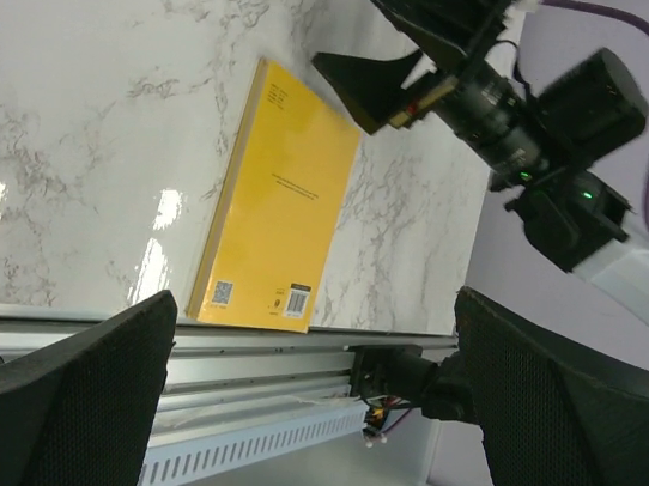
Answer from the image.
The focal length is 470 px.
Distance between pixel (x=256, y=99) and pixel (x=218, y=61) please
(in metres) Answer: 0.04 m
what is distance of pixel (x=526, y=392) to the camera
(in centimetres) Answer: 10 cm
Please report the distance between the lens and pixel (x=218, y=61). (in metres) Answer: 0.35 m
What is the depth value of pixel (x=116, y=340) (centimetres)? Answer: 11 cm
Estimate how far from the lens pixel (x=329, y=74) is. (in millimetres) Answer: 396 mm
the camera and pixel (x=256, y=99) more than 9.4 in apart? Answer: Yes
